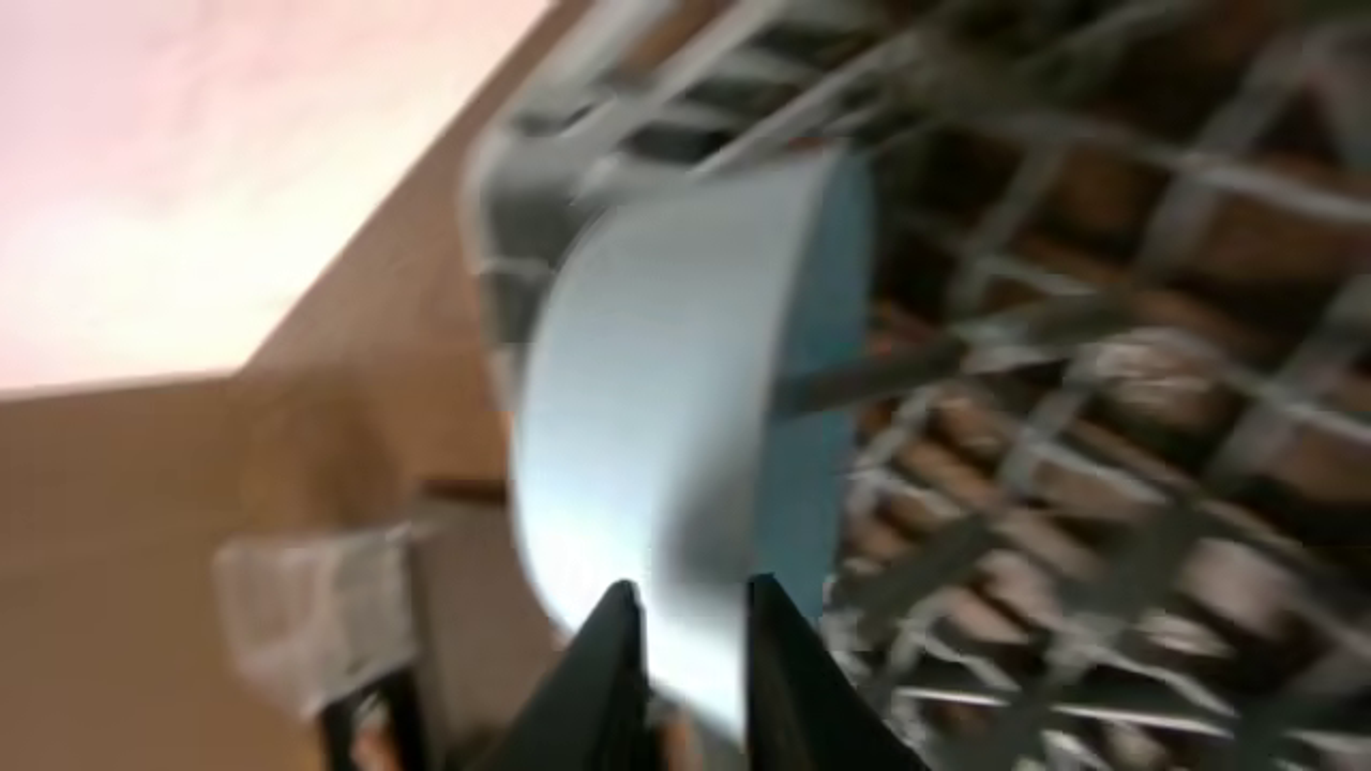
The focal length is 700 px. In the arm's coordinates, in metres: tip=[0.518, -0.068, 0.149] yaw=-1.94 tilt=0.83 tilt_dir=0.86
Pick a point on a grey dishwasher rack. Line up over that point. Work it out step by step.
Grey dishwasher rack: pixel (1072, 429)
Going straight down, the gripper lands at: (1049, 449)
Gap right in the picture ≈ 0.005 m
Gap up in the picture ≈ 0.006 m
Picture right, in the arm's axes = (cos(yaw), sin(yaw)) = (cos(-1.94), sin(-1.94)) = (-0.361, -0.933)
Picture up, in the arm's axes = (-sin(yaw), cos(yaw)) = (0.933, -0.361)
Move = gap right × picture right + gap up × picture up = 0.005 × (-0.361, -0.933) + 0.006 × (0.933, -0.361) = (0.004, -0.007) m
Target = tip + move = (0.518, -0.068) + (0.004, -0.007) = (0.522, -0.075) m
Length of the move = √(0.004² + (-0.007)²) = 0.008 m
Lined up before moving (within 0.02 m)? 0.008 < 0.02, so yes
